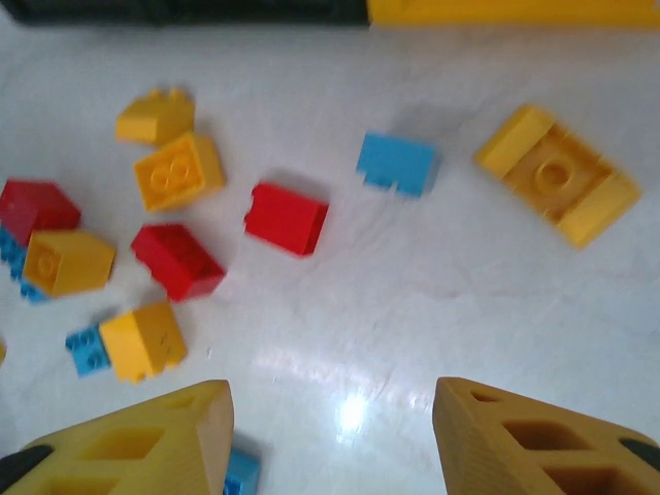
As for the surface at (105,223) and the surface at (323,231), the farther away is the surface at (105,223).
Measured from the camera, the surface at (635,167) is 0.172 m away.
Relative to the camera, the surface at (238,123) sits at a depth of 0.242 m.
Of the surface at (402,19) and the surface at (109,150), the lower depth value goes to the surface at (402,19).
